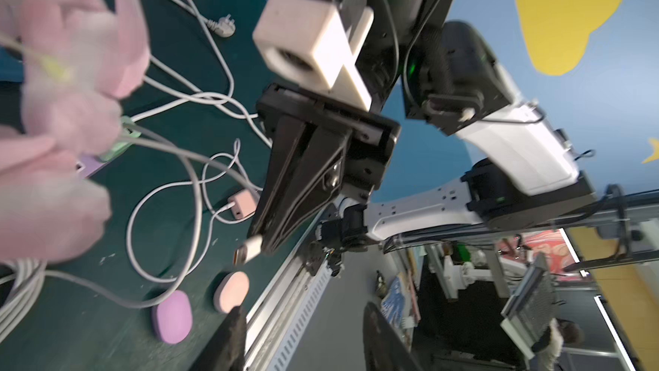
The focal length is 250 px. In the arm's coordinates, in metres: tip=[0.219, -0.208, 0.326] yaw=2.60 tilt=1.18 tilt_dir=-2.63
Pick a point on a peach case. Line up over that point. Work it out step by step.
Peach case: at (231, 291)
Spot straight below the gripper: (88, 304)
Error right in the image: about 0.170 m
Error up in the image: about 0.015 m
Image right, in the arm's axes = (cos(yaw), sin(yaw)) = (cos(2.60), sin(2.60)) = (-0.857, 0.516)
Image up, in the arm's axes = (-sin(yaw), cos(yaw)) = (-0.516, -0.857)
Move = error right * image right + error up * image up = 0.170 * (-0.857, 0.516) + 0.015 * (-0.516, -0.857) = (-0.153, 0.075) m
New position = tip + move = (0.219, -0.208) + (-0.153, 0.075) = (0.066, -0.133) m
Length of the move = sqrt((-0.153)^2 + 0.075^2) = 0.170 m
Lined up before moving (within 0.02 m)? 0.170 >= 0.02, so no
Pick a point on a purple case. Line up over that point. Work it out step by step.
Purple case: at (171, 317)
Spot straight below the gripper: (88, 304)
Error right in the image: about 0.088 m
Error up in the image: about -0.015 m
Image right, in the arm's axes = (cos(yaw), sin(yaw)) = (cos(2.60), sin(2.60)) = (-0.857, 0.516)
Image up, in the arm's axes = (-sin(yaw), cos(yaw)) = (-0.516, -0.857)
Move = error right * image right + error up * image up = 0.088 * (-0.857, 0.516) + (-0.015) * (-0.516, -0.857) = (-0.068, 0.058) m
New position = tip + move = (0.219, -0.208) + (-0.068, 0.058) = (0.151, -0.150) m
Length of the move = sqrt((-0.068)^2 + 0.058^2) = 0.089 m
Lined up before moving (within 0.02 m)? 0.089 >= 0.02, so no
